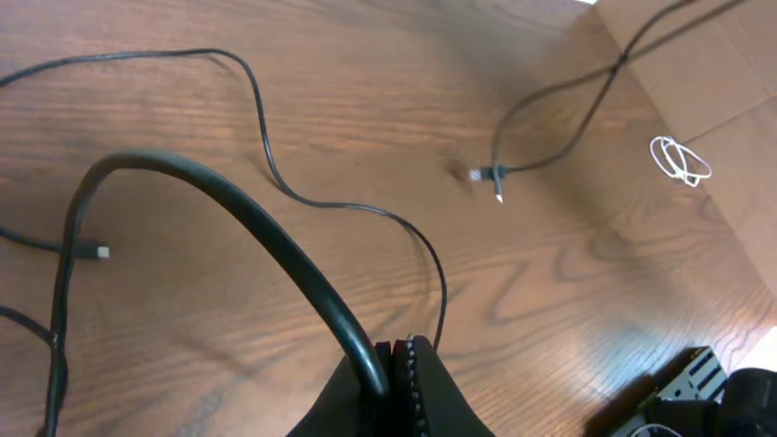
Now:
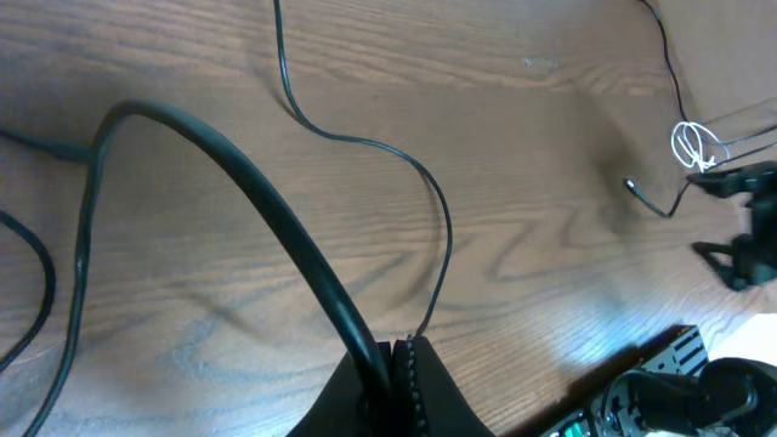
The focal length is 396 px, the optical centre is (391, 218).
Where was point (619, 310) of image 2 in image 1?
[626, 339]
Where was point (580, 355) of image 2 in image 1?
[592, 390]
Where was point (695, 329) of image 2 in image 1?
[708, 350]
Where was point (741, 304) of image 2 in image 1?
[754, 317]
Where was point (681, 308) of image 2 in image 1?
[691, 330]
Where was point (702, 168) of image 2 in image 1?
[688, 182]
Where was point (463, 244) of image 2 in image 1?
[457, 292]
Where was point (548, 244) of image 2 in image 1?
[541, 281]
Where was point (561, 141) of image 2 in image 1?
[541, 181]
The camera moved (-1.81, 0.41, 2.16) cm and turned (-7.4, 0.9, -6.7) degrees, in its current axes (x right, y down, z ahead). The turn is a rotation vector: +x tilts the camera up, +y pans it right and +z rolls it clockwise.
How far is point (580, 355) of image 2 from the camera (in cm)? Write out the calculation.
In image 1: (592, 390)
Lens distortion: small
Corrected for the turn = (592, 390) rotated by (7.4, -0.9, 6.7) degrees = (557, 351)
Disparity in x = 557 - 580 = -23 px
Pixels from centre = 557 - 391 = 166 px
Depth = (focal length * move right - pixels from centre * move ahead) / disparity = (396 * (-1.81) - 166 * 2.16) / (-23) = (-716.76 - 358.56) / (-23) = -1075.32 / (-23) = 46.8 cm
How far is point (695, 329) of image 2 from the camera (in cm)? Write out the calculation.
In image 1: (708, 350)
Lens distortion: small
Corrected for the turn = (708, 350) rotated by (7.4, -0.9, 6.7) degrees = (672, 328)
Disparity in x = 672 - 695 = -23 px
Pixels from centre = 672 - 391 = 281 px
Depth = (focal length * move right - pixels from centre * move ahead) / disparity = (396 * (-1.81) - 281 * 2.16) / (-23) = (-716.76 - 606.96) / (-23) = -1323.72 / (-23) = 57.6 cm
